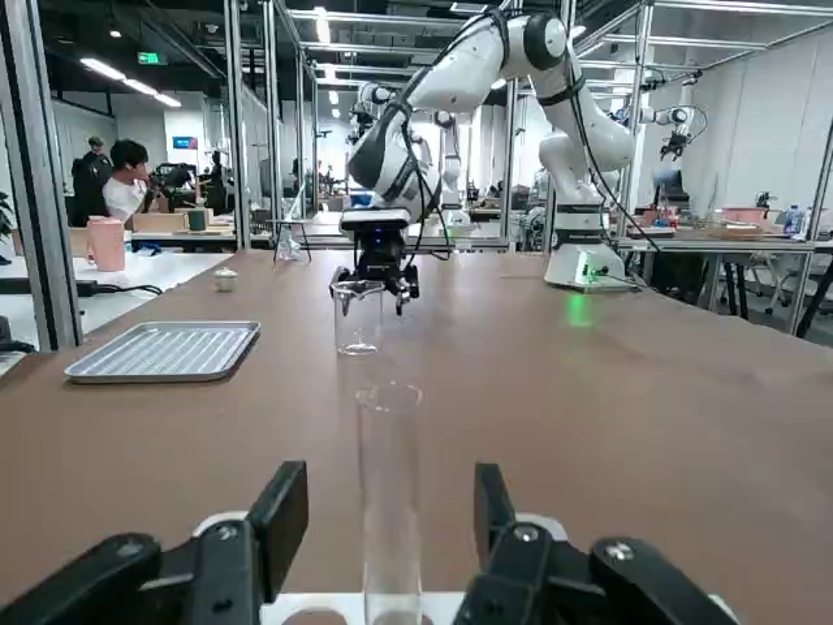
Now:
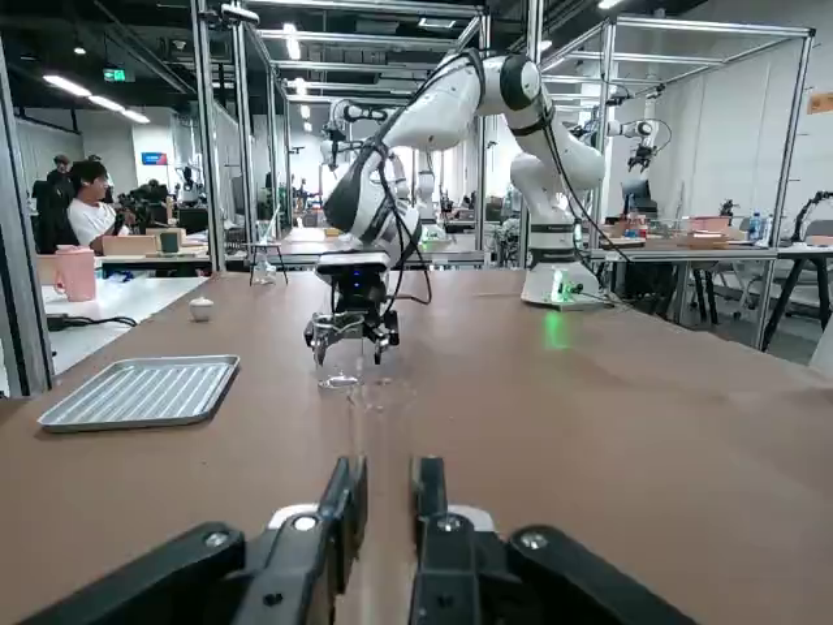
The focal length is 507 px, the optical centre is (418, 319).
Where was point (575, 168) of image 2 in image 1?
[603, 144]
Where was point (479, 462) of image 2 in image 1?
[496, 426]
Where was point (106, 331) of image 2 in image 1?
[132, 298]
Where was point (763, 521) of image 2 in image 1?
[791, 492]
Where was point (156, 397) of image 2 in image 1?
[179, 356]
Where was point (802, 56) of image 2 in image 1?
out of view
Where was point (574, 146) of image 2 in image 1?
[602, 120]
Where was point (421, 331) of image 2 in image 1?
[442, 305]
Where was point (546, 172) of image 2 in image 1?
[573, 150]
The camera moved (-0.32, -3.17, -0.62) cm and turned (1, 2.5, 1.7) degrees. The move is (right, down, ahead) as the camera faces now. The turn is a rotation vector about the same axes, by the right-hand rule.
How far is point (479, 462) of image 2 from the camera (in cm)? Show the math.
Match in image 1: (496, 426)
Lens distortion: small
Corrected for the turn = (496, 426) rotated by (-1, -2.5, -1.7) degrees = (477, 433)
Disparity in y = 433 - 462 = -29 px
Pixels from centre = 433 - 319 = 114 px
Depth = (focal length × move down - pixels from centre × move ahead) / disparity = (507 × (-3.17) - 114 × (-0.62)) / (-29) = (-1607.19 - (-70.68)) / (-29) = -1536.51 / (-29) = 53.0 cm
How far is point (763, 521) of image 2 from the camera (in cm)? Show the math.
Match in image 1: (791, 492)
Lens distortion: small
Corrected for the turn = (791, 492) rotated by (-1, -2.5, -1.7) degrees = (765, 486)
Disparity in y = 486 - 521 = -35 px
Pixels from centre = 486 - 319 = 167 px
Depth = (focal length × move down - pixels from centre × move ahead) / disparity = (507 × (-3.17) - 167 × (-0.62)) / (-35) = (-1607.19 - (-103.54)) / (-35) = -1503.65 / (-35) = 43.0 cm
